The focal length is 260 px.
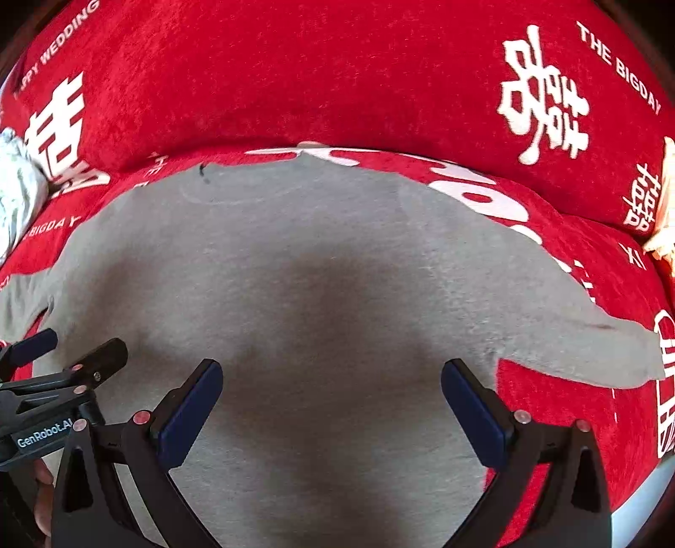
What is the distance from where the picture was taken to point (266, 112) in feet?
0.812

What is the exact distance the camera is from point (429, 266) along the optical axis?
0.182 meters

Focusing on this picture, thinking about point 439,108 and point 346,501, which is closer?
point 346,501

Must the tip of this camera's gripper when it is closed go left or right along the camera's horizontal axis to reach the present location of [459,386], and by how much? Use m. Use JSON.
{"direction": "right", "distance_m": 0.050}

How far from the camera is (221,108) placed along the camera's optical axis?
0.778 ft

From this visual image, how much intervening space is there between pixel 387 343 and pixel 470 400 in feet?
0.248

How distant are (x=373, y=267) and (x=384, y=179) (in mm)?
114

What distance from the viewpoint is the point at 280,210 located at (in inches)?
8.58

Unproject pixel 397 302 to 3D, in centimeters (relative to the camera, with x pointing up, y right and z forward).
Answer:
(-1.0, 4.3, 16.7)

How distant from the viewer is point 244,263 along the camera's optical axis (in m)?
0.186

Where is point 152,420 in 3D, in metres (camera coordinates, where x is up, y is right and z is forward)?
(-0.043, -0.057, 0.060)

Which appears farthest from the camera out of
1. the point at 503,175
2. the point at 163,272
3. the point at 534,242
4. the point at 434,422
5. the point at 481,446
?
the point at 503,175

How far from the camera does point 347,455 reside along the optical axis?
0.118 m

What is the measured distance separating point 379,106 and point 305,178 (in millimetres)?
120

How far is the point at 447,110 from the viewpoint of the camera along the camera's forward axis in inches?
8.62

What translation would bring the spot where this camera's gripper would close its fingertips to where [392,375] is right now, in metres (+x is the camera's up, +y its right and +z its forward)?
(-0.014, 0.034, 0.012)

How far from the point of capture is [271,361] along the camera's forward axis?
0.480ft

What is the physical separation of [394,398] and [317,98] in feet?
0.955

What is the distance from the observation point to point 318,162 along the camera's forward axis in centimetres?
25.6

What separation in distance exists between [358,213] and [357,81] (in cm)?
15.4

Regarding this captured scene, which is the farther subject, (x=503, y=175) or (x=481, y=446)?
(x=503, y=175)

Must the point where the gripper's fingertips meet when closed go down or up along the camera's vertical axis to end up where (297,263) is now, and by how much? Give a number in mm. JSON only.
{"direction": "up", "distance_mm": 54}

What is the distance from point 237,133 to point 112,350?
28.9cm

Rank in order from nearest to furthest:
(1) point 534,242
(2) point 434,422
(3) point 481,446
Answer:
(3) point 481,446, (2) point 434,422, (1) point 534,242

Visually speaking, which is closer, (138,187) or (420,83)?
(420,83)

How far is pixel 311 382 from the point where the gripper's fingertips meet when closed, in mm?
23

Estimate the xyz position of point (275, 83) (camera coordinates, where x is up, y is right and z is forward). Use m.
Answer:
(0.225, -0.061, 0.215)
